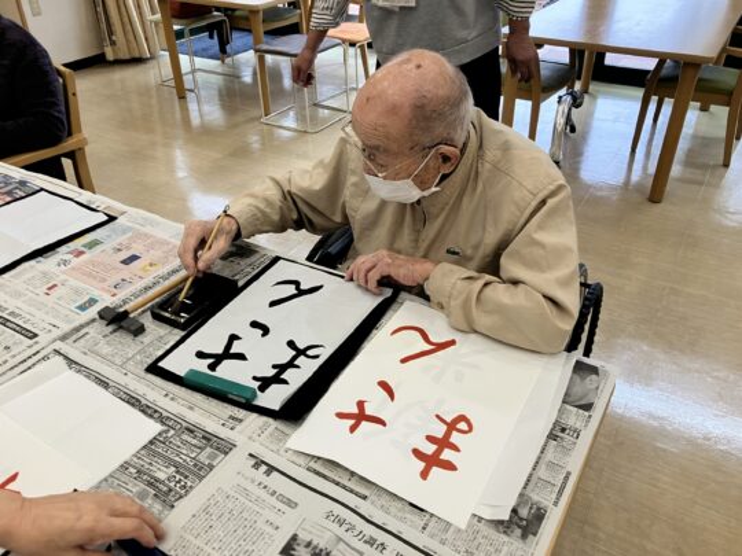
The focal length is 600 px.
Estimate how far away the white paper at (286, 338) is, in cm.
100.7
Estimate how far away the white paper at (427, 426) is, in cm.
86.6
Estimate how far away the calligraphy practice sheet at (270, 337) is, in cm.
100.7
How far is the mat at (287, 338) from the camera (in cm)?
100.7
